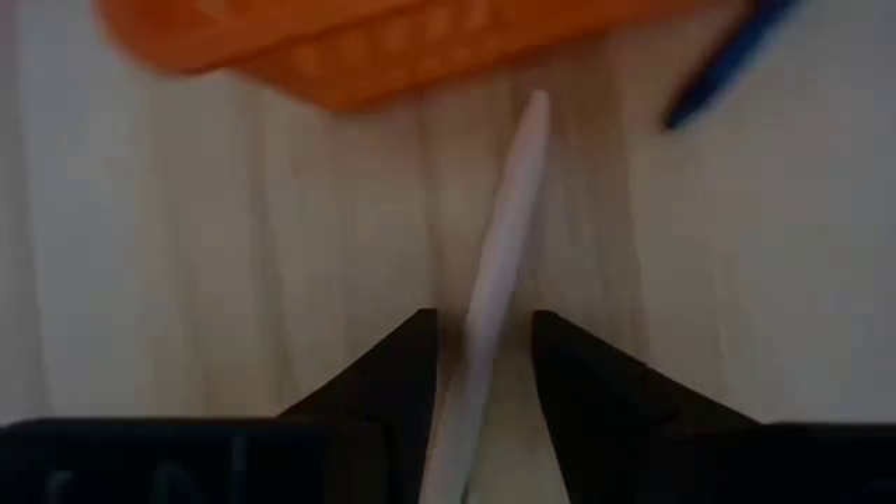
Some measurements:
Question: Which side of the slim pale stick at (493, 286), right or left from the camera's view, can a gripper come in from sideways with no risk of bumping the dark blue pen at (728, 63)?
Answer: left

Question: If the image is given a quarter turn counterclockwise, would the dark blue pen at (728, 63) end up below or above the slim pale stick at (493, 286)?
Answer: above

